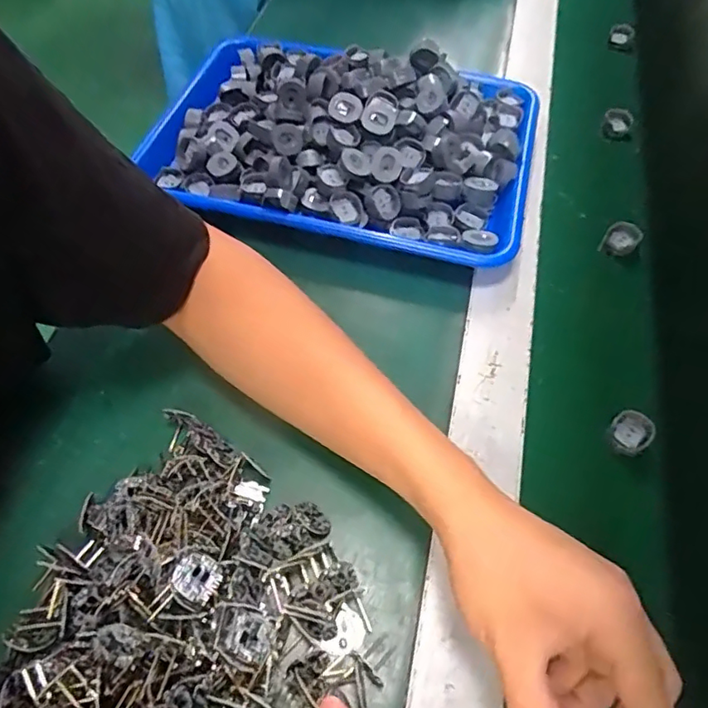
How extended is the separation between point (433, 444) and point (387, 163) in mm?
261

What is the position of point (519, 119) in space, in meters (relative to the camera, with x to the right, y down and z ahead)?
(0.156, -0.221, 0.530)

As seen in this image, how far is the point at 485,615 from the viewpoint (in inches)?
10.28

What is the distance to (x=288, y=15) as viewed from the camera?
0.789 meters

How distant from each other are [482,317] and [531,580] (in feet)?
0.722

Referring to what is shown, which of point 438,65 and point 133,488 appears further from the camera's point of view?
point 438,65

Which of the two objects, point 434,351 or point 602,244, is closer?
point 434,351

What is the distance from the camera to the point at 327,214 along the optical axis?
452 mm

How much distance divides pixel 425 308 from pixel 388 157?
5.15 inches

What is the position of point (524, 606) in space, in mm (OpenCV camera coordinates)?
(77, 114, 253)

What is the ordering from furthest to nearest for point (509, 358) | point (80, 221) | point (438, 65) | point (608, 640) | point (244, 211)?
point (438, 65)
point (244, 211)
point (509, 358)
point (80, 221)
point (608, 640)

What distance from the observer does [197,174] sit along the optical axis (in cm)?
49.4

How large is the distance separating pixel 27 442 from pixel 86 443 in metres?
0.036

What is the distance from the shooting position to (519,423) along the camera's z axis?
38.4 cm

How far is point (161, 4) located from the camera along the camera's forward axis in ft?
3.232

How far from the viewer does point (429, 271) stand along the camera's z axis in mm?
465

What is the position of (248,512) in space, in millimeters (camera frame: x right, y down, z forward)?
(-64, 96, 340)

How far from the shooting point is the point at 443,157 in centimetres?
48.4

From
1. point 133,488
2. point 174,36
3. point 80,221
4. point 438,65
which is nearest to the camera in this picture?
point 80,221

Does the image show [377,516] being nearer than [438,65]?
Yes

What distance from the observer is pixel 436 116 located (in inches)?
19.70

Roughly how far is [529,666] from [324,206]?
350 millimetres

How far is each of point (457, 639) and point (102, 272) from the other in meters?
0.278
